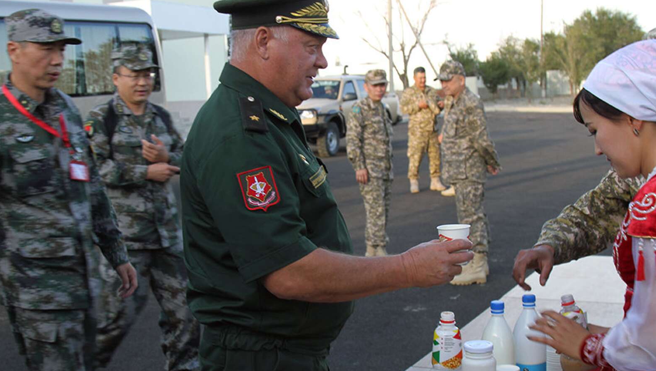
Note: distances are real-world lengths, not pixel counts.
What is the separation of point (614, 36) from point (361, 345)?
5718 centimetres

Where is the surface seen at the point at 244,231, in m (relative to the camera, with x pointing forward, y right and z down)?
(2.02, -0.23, 0.13)

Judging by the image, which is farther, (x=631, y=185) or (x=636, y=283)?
(x=631, y=185)

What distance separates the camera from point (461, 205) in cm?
747

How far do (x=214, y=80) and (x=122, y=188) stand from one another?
84.4 feet

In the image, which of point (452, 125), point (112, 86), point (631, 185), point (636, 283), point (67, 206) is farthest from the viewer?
point (112, 86)

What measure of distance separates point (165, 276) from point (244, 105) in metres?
2.71

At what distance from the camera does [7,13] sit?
11379 mm

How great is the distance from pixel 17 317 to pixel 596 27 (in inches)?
2288

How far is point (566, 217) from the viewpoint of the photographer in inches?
110

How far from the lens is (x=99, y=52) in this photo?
13.2 meters

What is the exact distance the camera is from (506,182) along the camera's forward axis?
45.6 feet

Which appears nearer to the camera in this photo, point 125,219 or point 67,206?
point 67,206

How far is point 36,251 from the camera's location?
333 cm

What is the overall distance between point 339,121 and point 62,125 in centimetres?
1625

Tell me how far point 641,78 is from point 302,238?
995 millimetres

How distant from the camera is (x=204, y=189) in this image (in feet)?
6.90

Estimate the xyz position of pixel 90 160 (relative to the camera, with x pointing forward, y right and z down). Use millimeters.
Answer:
(3695, -1192, -125)

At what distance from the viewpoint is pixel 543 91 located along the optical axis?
5977cm

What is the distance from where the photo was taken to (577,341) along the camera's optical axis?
6.54ft

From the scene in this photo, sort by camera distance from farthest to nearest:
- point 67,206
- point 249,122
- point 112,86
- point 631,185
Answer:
point 112,86 → point 67,206 → point 631,185 → point 249,122

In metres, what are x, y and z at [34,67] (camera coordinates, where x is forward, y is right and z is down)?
(3.48, -1.38, -0.55)

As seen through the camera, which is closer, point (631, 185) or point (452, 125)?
point (631, 185)
